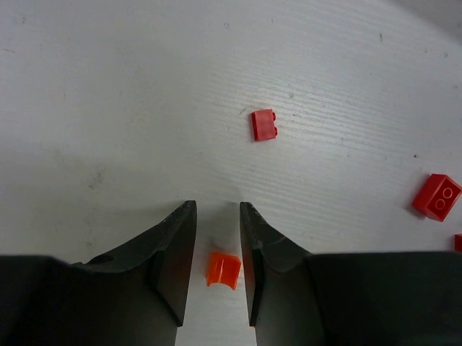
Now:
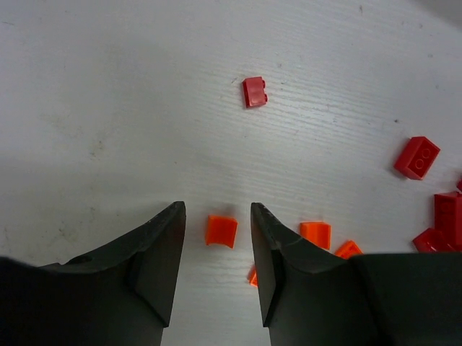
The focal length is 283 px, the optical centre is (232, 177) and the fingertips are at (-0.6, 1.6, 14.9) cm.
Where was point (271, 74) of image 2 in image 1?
[282, 105]
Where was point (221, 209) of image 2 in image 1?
[225, 247]
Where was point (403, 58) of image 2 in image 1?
[425, 89]
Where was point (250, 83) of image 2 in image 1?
[259, 116]
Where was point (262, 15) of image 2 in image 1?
[274, 43]
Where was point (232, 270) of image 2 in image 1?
[234, 310]
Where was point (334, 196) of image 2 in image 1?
[345, 234]
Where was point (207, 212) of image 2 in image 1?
[210, 249]
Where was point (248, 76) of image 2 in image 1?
[258, 108]
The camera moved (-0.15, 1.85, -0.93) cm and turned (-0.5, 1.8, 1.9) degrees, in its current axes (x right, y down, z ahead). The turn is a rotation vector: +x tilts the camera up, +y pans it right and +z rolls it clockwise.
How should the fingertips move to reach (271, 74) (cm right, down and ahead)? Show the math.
Match in image 1: (282, 105)
Lens distortion: small
Corrected for the turn = (282, 105) rotated by (0.5, -1.8, -1.9) degrees = (271, 101)
Parallax in y = 101 − 74 = 27 px
Pixels from centre = 101 − 177 = -76 px
Depth = (focal length × move down − pixels from centre × move ahead) / parallax = (283 × 1.85 − (-76) × (-0.93)) / 27 = (523.55 − 70.68) / 27 = 452.87 / 27 = 16.8 cm
Right of the camera = (x − centre x) × depth / focal length = (271 − 232) × 16.8 / 283 = 2.3 cm
Down from the camera = (y − centre y) × depth / focal length = (74 − 177) × 16.8 / 283 = -6.1 cm
Offset = (right, down, depth) − fingertips = (2.3, -6.1, 16.8) − (-0.6, 1.6, 14.9) = (2.9, -7.7, 1.9) cm
Between the fingers? no
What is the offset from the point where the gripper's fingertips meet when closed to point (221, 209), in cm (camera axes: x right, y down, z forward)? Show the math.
Match in image 1: (225, 247)
Lens distortion: small
Corrected for the turn = (225, 247) rotated by (0.5, -1.8, -1.9) degrees = (218, 245)
Parallax in y = 245 − 209 = 36 px
Pixels from centre = 245 − 177 = 68 px
Depth = (focal length × move down − pixels from centre × move ahead) / parallax = (283 × 1.85 − 68 × (-0.93)) / 36 = (523.55 − (-63.24)) / 36 = 586.79 / 36 = 16.3 cm
Right of the camera = (x − centre x) × depth / focal length = (221 − 232) × 16.3 / 283 = -0.6 cm
Down from the camera = (y − centre y) × depth / focal length = (209 − 177) × 16.3 / 283 = 1.8 cm
Offset = (right, down, depth) − fingertips = (-0.6, 1.8, 16.3) − (-0.6, 1.6, 14.9) = (0.0, 0.2, 1.4) cm
Between the fingers? maybe
